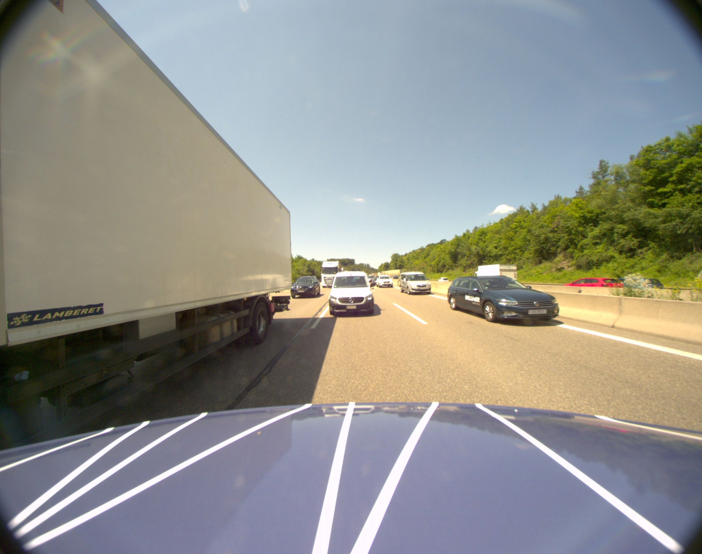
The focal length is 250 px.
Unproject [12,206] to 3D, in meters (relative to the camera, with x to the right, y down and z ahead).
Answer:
(-2.16, -0.46, 1.56)

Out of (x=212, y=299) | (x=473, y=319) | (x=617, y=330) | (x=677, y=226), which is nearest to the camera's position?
(x=212, y=299)

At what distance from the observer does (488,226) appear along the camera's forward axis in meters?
73.9

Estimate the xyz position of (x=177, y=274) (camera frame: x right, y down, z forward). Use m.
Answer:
(-2.16, -0.06, 3.05)

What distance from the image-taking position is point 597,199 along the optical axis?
1560 inches

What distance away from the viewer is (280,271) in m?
7.58

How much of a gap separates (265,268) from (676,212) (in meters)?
41.7

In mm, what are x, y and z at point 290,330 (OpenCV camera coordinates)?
(-1989, 1626, 7930)

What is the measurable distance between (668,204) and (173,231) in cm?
4529

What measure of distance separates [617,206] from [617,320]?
39.6 m

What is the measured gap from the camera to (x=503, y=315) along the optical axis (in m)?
7.36

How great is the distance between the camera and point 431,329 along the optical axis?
7452 mm

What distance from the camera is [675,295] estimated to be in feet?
21.0

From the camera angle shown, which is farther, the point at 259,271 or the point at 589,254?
the point at 589,254

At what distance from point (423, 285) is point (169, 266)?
17.5 metres

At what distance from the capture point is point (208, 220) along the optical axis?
12.3 ft

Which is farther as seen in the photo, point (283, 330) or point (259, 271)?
point (283, 330)

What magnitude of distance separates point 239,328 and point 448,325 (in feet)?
20.5

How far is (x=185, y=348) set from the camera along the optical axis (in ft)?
10.5

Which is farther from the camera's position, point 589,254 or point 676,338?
point 589,254

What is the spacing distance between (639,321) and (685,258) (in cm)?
3430

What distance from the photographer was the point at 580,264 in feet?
125

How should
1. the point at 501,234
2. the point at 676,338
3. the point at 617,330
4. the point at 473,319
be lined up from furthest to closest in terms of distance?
the point at 501,234 → the point at 473,319 → the point at 617,330 → the point at 676,338
